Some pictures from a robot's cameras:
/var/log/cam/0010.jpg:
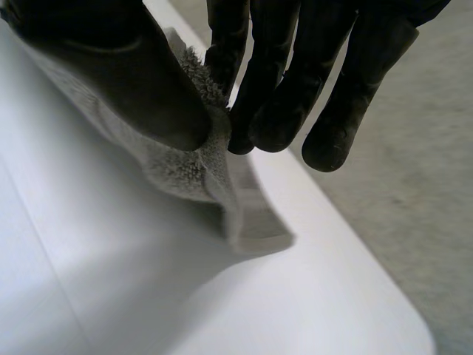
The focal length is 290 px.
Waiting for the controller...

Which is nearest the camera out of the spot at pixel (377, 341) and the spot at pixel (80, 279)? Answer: That's the spot at pixel (80, 279).
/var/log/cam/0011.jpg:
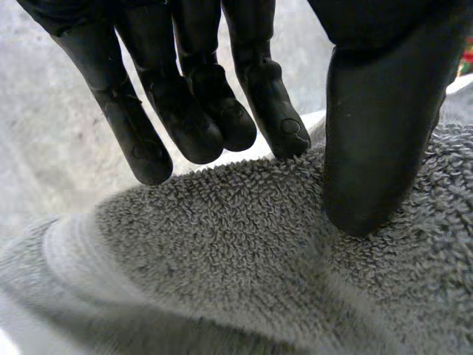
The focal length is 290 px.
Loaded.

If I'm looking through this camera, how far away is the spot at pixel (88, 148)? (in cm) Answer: Roughly 51.2cm.
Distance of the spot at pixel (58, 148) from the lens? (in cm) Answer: About 48.1cm from the camera.
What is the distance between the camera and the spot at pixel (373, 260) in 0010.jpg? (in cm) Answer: Depth: 58.9cm.
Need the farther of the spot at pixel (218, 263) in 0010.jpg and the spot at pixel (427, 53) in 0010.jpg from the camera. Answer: That would be the spot at pixel (427, 53) in 0010.jpg.
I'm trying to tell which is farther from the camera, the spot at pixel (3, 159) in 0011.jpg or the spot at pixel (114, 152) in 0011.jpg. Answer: The spot at pixel (114, 152) in 0011.jpg sits farther back.
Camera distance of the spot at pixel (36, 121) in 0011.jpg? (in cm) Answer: It's roughly 46.2cm from the lens.
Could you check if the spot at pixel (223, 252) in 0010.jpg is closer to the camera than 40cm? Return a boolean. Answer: True
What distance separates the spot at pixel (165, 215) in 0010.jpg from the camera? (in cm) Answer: Its depth is about 30.7cm.
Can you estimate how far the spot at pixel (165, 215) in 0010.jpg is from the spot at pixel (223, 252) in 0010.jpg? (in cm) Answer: Looks like 7.9cm.
